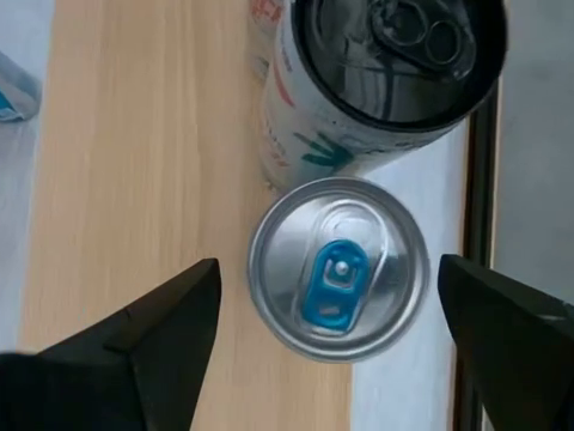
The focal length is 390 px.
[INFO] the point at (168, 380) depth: 7.1 centimeters
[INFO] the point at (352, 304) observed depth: 10.8 centimeters
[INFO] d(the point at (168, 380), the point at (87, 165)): 20.2 centimeters
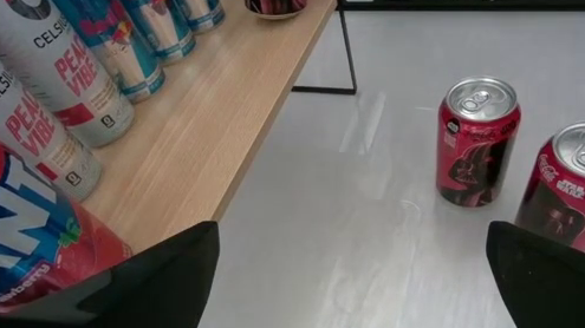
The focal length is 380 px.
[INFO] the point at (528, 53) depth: 49.0 centimeters
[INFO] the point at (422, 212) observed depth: 38.6 centimeters
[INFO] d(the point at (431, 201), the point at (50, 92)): 35.3 centimeters
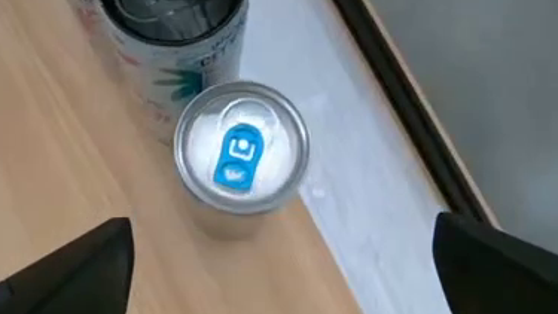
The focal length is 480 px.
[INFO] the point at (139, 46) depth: 16.7 centimeters
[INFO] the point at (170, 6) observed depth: 17.1 centimeters
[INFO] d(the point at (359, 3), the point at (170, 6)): 39.1 centimeters
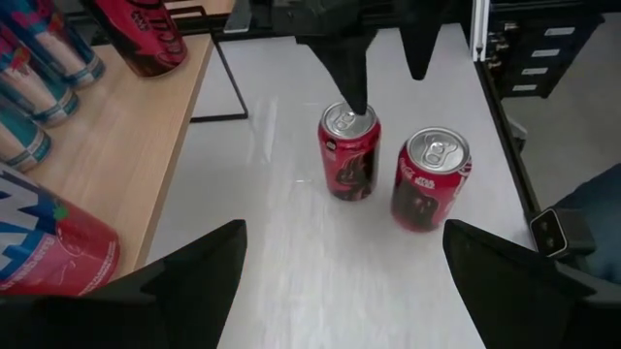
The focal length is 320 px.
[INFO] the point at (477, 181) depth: 39.1 centimeters
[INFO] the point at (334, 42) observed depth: 21.3 centimeters
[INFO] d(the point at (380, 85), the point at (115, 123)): 37.1 centimeters
